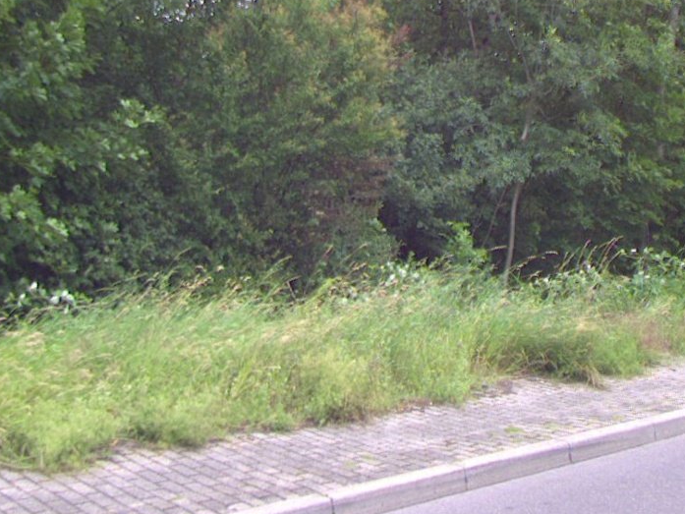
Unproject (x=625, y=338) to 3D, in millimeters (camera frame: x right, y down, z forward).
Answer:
(2554, 700, 9032)

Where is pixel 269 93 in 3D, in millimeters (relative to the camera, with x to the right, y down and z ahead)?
(-886, -1912, 11745)

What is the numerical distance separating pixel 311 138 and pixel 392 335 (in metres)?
4.55

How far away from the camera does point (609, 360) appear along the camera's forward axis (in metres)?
8.77

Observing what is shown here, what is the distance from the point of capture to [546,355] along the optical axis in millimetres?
8567

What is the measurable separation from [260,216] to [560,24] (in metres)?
7.86

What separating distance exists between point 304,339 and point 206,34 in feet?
19.0

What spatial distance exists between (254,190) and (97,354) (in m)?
6.34

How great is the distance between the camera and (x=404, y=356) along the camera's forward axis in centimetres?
754

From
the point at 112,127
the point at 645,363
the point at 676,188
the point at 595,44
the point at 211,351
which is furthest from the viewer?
the point at 676,188

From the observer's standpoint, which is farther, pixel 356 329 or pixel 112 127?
pixel 112 127

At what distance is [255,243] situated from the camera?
40.2 ft

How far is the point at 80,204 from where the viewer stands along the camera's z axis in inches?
449

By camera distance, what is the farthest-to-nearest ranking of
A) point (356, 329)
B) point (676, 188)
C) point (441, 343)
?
point (676, 188)
point (441, 343)
point (356, 329)

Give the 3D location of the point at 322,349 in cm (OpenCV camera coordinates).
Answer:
(-15, 66, 731)

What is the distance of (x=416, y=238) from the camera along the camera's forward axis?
17344mm

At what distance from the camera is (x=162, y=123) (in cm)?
1302

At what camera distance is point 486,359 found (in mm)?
8166

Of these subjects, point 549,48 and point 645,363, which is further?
point 549,48

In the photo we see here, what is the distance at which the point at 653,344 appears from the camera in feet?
30.8

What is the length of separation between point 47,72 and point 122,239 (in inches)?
81.9

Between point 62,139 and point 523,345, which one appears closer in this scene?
point 523,345

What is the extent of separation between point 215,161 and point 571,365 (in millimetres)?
5341
